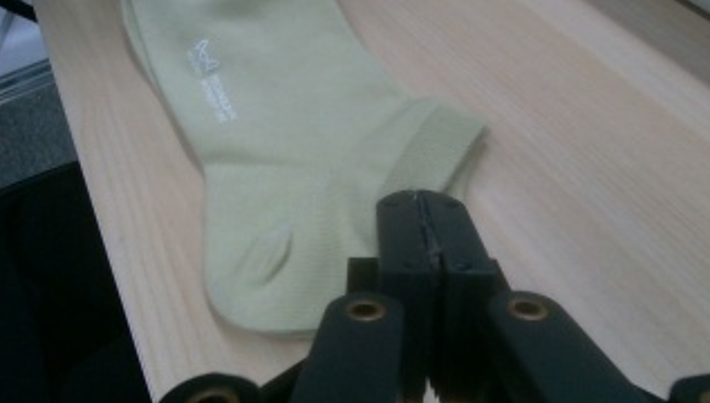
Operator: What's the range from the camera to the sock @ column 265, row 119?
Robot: It's 18.4 cm away.
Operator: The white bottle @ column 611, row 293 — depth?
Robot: I can't spot any white bottle.
